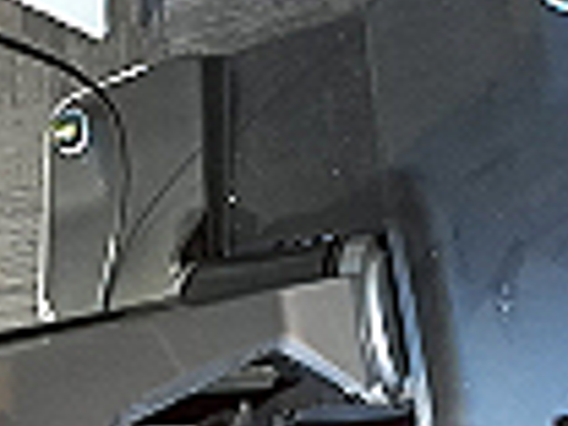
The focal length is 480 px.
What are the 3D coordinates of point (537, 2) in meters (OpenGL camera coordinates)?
(0.219, 0.181, -0.390)

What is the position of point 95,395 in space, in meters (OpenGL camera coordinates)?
(-0.055, -0.053, -0.144)

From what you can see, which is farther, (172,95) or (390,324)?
(172,95)

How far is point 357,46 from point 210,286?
301mm

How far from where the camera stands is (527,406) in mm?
348

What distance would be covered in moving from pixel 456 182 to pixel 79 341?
1.090 ft

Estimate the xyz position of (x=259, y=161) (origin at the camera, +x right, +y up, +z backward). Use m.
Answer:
(-0.026, 0.057, -0.522)

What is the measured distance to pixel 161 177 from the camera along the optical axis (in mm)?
536

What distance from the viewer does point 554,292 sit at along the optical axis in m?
0.352

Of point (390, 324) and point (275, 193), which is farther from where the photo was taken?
point (275, 193)

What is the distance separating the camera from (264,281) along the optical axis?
14.36 inches

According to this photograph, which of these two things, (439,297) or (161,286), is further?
(161,286)

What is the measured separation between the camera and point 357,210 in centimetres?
45.7

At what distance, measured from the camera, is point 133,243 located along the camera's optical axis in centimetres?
53.7

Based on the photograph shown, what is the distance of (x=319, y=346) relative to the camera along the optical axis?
0.276 meters

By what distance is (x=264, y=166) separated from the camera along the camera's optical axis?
1.696 ft

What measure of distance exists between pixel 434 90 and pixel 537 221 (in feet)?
0.479

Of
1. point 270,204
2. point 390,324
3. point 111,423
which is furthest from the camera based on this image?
point 270,204

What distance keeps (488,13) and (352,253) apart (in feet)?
0.830

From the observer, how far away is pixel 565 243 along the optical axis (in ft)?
1.162

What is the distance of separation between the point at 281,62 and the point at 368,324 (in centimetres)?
34.1

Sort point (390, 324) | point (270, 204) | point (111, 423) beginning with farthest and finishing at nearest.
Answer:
point (270, 204), point (390, 324), point (111, 423)

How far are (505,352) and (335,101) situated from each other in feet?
0.956
